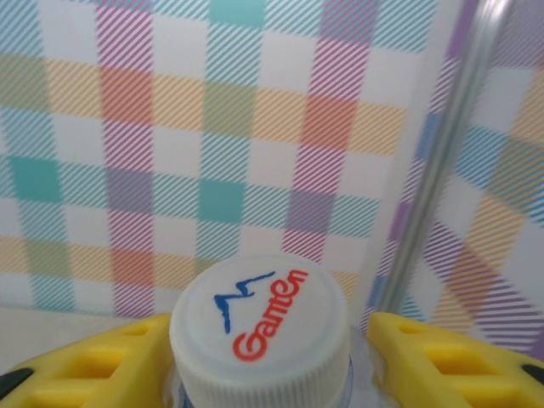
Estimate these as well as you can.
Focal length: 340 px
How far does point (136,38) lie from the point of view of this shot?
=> 52.8 centimeters.
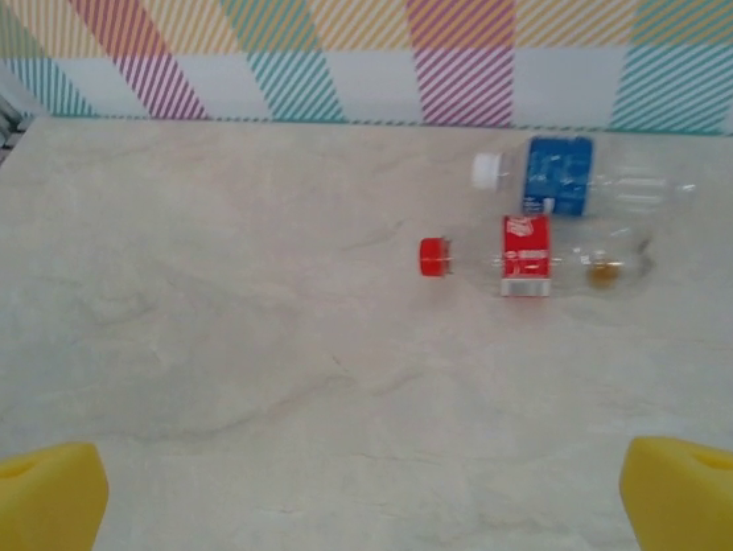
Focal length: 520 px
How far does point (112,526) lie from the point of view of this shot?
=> 38.3 centimeters.
